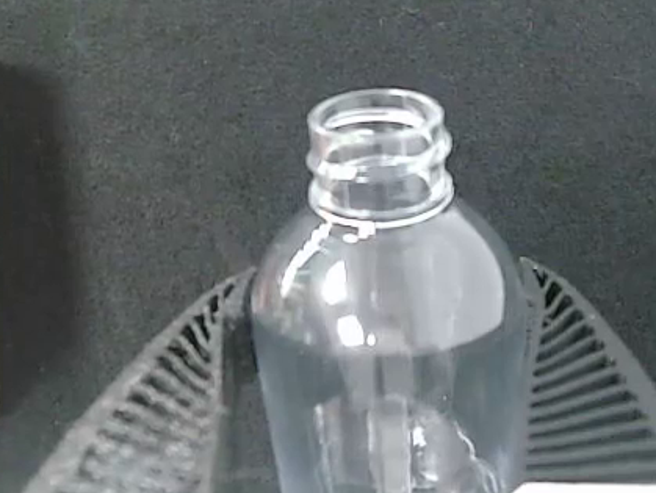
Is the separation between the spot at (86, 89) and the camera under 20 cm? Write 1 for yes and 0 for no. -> 0
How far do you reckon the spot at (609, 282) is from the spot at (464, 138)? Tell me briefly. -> It comes to 7.3 cm.
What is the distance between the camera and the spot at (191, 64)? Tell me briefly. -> Looks like 29.1 cm.
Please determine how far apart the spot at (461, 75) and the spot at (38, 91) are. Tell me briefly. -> That's roughly 17.2 cm.
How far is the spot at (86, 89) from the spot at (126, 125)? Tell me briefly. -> Looks like 2.7 cm.
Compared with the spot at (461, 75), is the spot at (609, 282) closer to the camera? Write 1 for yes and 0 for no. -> 1
